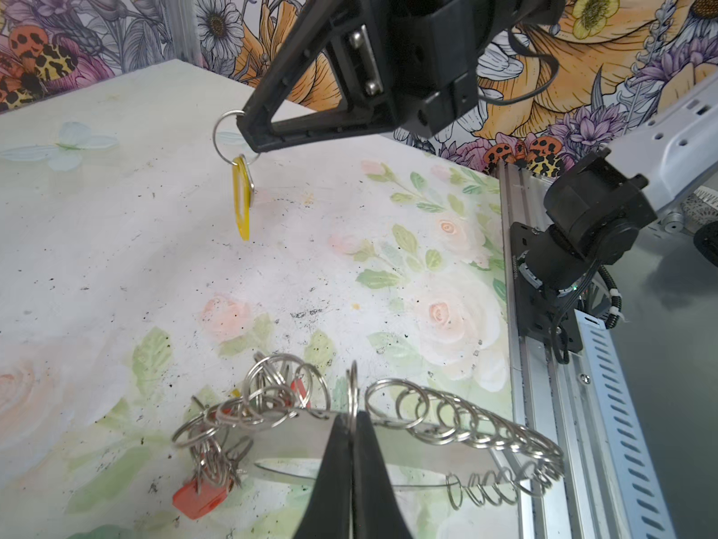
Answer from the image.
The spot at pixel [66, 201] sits 327 mm from the camera.
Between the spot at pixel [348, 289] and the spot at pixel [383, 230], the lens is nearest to the spot at pixel [348, 289].
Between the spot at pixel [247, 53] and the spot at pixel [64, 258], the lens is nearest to the spot at pixel [64, 258].
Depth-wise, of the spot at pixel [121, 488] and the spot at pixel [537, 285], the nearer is the spot at pixel [121, 488].
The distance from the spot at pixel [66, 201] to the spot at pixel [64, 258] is 85 mm.
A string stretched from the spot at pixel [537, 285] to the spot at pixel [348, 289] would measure 241 mm.
